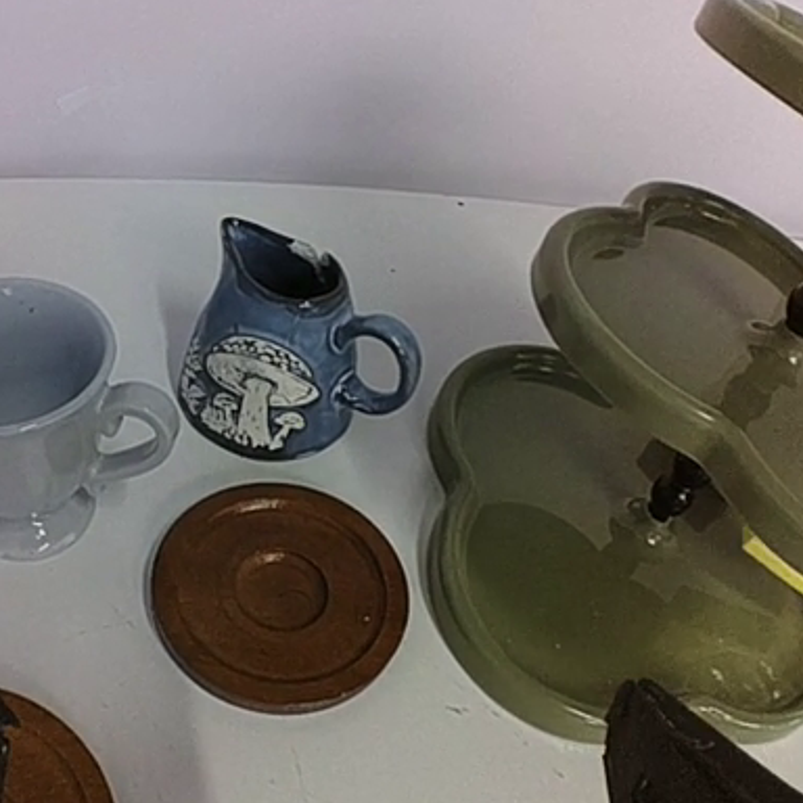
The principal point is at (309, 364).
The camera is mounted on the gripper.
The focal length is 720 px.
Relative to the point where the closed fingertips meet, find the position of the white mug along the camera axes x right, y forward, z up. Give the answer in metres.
(-0.131, 0.195, 0.053)
